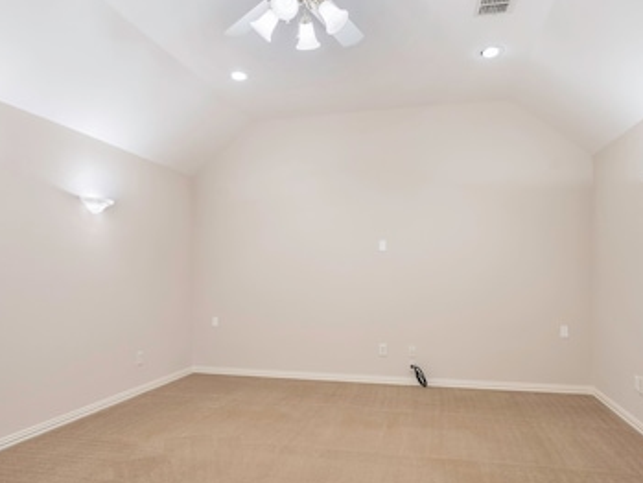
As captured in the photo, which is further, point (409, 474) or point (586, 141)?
point (586, 141)

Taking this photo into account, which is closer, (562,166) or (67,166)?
(67,166)

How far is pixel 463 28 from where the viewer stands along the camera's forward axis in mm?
3346

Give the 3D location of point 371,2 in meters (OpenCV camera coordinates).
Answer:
(0.33, -1.57, 2.92)

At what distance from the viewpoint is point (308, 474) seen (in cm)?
268

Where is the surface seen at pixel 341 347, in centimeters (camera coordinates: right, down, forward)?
(24, 131, 509)

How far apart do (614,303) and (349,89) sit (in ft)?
10.9

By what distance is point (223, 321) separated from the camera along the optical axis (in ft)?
17.9

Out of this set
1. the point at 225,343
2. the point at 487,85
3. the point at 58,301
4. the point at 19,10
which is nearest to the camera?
the point at 19,10

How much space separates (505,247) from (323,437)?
2947 mm

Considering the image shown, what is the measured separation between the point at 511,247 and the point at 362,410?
8.06ft

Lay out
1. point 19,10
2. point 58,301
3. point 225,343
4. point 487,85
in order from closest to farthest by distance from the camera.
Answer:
point 19,10
point 58,301
point 487,85
point 225,343

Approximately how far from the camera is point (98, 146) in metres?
4.08

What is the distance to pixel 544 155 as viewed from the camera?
4.79m

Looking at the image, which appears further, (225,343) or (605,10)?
(225,343)

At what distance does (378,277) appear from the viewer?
507 cm

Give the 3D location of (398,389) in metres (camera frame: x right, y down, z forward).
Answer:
(0.87, 1.69, 4.69)

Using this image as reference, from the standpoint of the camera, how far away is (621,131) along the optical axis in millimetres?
3982

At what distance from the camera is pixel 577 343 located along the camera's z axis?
15.0 feet

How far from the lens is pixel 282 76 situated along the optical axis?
4.15 m

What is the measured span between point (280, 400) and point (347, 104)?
3343 millimetres

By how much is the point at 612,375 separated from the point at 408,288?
2.14 meters

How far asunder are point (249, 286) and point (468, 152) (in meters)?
3.10
